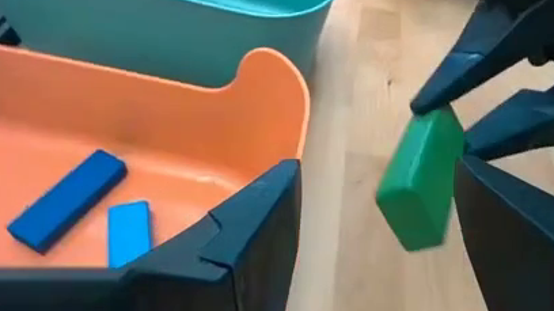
Does the blue bar block near (44, 222) measure less than 1 cm from side to side?
Answer:
No
I'm trying to figure out if the orange bin near (11, 110) or the blue bar block near (44, 222) is closer to the camera. Which?
Answer:
The blue bar block
